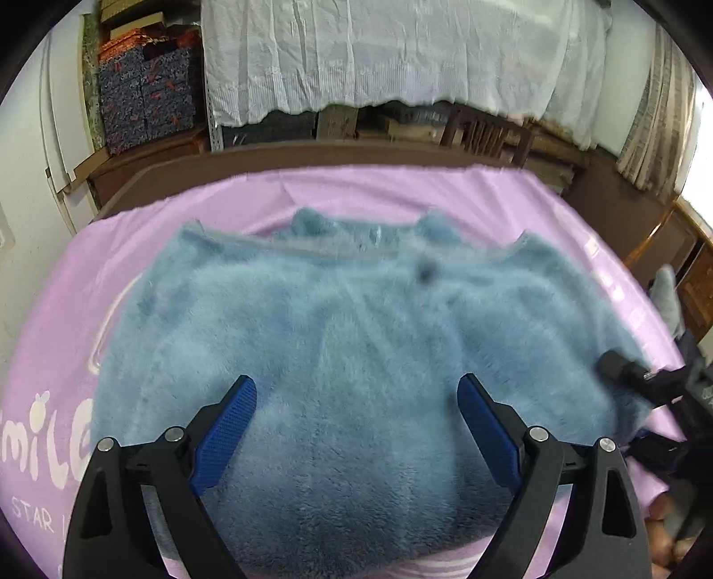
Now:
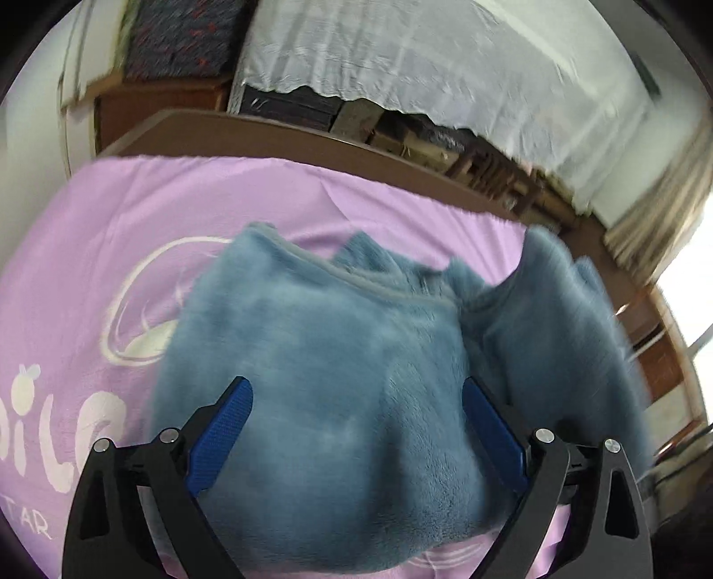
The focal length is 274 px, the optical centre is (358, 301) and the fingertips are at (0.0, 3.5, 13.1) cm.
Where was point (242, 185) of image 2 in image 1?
[204, 207]
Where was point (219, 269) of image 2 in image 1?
[151, 269]
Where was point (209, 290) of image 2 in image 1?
[142, 287]
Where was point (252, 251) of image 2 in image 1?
[180, 246]
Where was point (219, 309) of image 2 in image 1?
[148, 300]
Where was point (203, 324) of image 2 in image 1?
[135, 315]
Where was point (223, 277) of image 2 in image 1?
[152, 274]
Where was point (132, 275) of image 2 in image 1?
[114, 303]
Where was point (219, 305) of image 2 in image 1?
[149, 296]
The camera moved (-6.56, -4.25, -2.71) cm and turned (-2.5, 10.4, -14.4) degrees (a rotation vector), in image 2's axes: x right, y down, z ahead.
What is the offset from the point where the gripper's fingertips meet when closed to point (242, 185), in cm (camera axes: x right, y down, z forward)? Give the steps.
Match in image 1: (204, 207)
Lens distortion: too large to triangulate
Depth by eye ≈ 26.1 cm
Right of the camera ≈ -12.7 cm
Down from the camera ≈ -12.8 cm
Offset = (right, down, depth) - fingertips = (-12.7, -12.8, 26.1) - (0.0, 3.5, 13.1) = (-12.7, -16.3, 13.0) cm
Between the fingers? no
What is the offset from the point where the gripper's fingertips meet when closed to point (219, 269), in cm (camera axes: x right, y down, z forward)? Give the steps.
Match in image 1: (151, 269)
Lens distortion: too large to triangulate
Depth by eye ≈ 14.8 cm
Right of the camera ≈ -8.3 cm
Down from the camera ≈ -1.9 cm
Offset = (right, down, depth) - fingertips = (-8.3, -1.9, 14.8) - (0.0, 3.5, 13.1) = (-8.3, -5.4, 1.7) cm
Between the fingers? no
